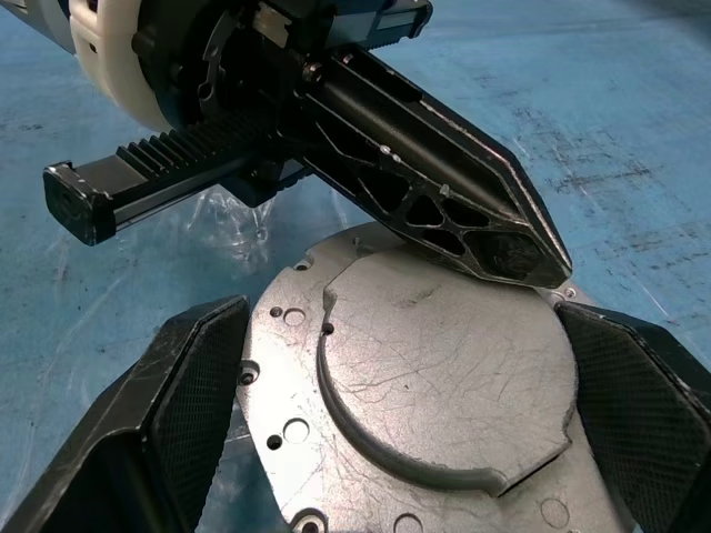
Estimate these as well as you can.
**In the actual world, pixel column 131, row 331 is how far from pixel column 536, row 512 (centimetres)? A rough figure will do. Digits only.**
13

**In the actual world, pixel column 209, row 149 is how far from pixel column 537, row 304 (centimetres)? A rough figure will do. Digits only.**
8

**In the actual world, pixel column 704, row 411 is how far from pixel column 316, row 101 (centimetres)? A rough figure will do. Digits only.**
9

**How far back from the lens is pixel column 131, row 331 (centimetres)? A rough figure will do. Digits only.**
15

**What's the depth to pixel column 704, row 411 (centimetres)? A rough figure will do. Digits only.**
6

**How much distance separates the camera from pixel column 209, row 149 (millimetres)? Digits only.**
95

